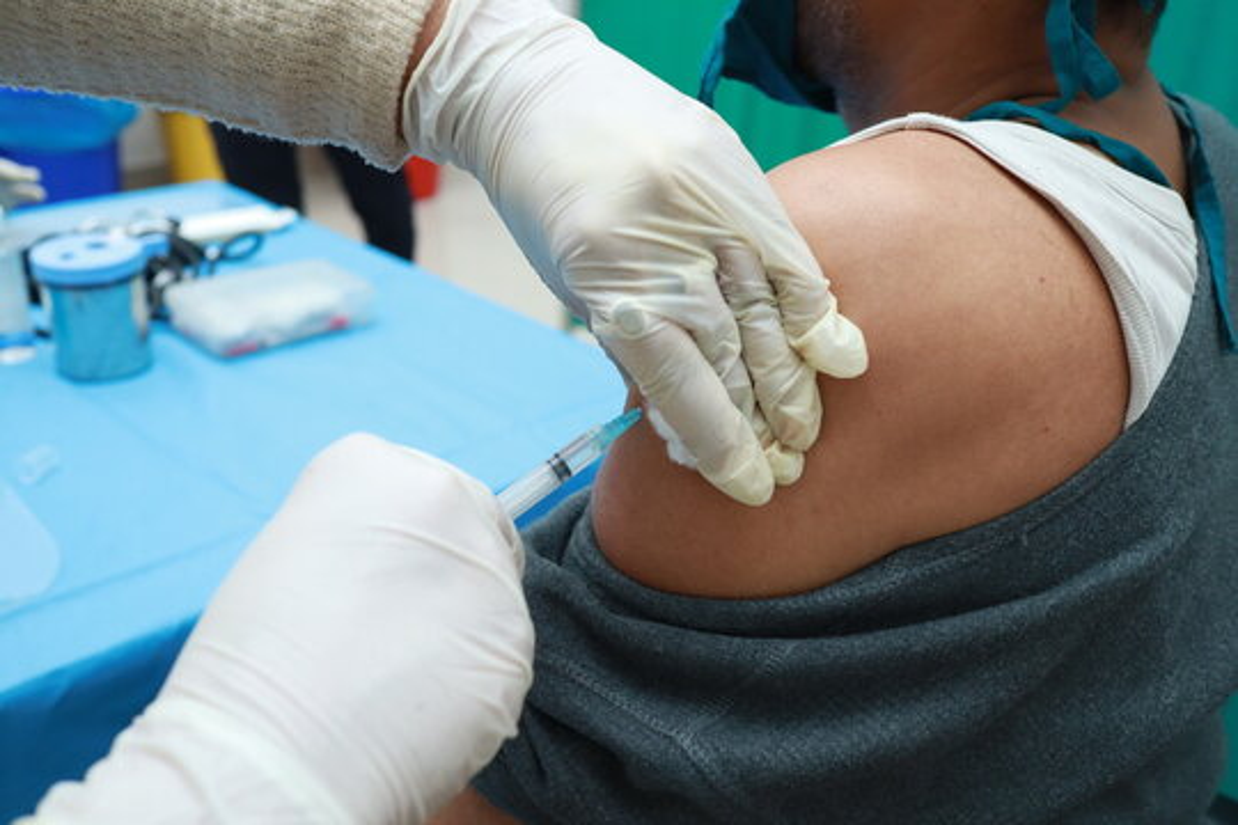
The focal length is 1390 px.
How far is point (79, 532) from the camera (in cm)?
74.2
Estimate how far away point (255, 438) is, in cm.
84.2
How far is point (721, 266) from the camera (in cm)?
50.3
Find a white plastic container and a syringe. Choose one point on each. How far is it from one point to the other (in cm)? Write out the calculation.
White plastic container: at (269, 305), depth ≈ 96.7 cm
Syringe: at (565, 466), depth ≈ 55.4 cm
Difference across the image ≈ 24.2 cm
Depth difference = 96.7 - 55.4 = 41.3 cm
Total distance = sqrt(difference across the image^2 + depth difference^2) = sqrt(24.2^2 + 41.3^2) = 47.9 cm
